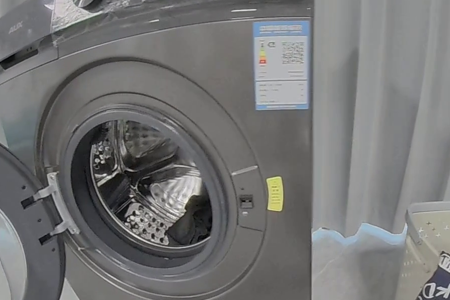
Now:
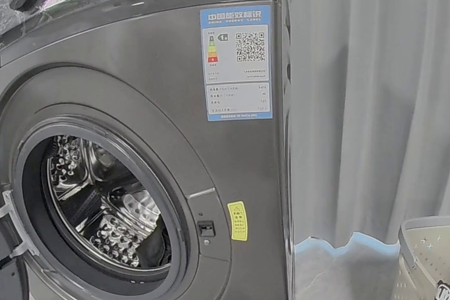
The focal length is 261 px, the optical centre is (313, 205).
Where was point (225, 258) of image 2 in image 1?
[260, 228]
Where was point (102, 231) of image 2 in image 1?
[131, 216]
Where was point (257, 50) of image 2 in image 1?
[298, 55]
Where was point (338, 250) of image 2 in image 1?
[348, 240]
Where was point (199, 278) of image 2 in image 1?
[235, 247]
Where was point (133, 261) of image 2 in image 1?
[163, 242]
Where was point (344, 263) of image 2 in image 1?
[353, 252]
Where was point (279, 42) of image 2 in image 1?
[313, 49]
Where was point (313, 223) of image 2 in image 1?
[325, 214]
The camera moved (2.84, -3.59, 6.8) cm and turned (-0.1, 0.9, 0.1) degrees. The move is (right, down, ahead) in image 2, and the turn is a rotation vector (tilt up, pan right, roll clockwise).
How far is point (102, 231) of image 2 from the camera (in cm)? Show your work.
Match in image 1: (131, 216)
Lens distortion: too large to triangulate
Depth: about 56.1 cm
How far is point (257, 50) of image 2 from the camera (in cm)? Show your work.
Match in image 1: (298, 55)
Lens distortion: too large to triangulate
Depth: about 21.8 cm
